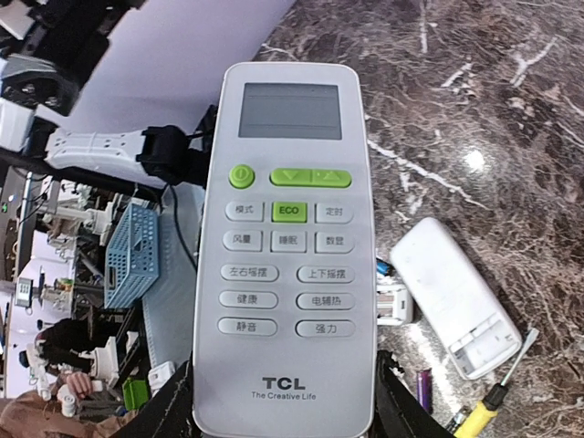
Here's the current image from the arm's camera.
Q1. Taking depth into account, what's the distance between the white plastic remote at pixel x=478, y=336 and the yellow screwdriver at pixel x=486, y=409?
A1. 57mm

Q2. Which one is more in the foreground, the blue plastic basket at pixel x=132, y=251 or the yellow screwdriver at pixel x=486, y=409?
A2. The yellow screwdriver

